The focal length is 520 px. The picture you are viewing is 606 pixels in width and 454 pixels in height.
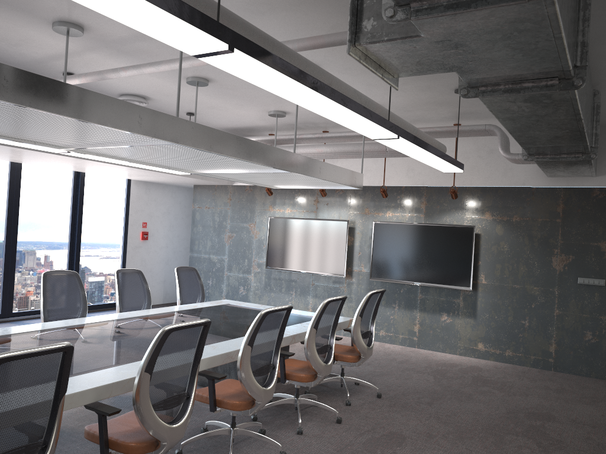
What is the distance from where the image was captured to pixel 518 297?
7.46 m

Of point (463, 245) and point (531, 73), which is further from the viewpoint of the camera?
point (463, 245)

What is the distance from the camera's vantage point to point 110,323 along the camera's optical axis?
4950 millimetres

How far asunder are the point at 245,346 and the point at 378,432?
167 cm

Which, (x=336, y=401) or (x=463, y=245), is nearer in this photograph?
(x=336, y=401)

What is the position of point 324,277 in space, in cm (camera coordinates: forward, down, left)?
(905, 87, -37)

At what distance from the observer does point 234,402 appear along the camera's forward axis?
3761 mm

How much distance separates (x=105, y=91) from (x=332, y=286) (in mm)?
4668

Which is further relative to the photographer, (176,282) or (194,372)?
(176,282)

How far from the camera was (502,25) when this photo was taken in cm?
232

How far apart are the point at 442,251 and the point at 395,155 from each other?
178 centimetres

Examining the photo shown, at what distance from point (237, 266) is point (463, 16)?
8172 millimetres

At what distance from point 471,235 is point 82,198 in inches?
264

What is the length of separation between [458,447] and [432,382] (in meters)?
1.95

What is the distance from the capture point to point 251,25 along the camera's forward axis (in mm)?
3066

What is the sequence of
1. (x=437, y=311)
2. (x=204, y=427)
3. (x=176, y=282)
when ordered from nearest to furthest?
1. (x=204, y=427)
2. (x=176, y=282)
3. (x=437, y=311)

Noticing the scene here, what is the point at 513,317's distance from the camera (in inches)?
295

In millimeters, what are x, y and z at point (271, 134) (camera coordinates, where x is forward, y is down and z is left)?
(8933, -1576, 529)

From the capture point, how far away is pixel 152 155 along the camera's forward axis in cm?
466

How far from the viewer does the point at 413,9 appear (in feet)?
7.05

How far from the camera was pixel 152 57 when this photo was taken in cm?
518

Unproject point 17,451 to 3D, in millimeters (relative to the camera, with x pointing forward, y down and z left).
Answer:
(2278, 977, 1239)

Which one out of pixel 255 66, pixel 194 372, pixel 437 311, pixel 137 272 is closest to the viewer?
pixel 255 66
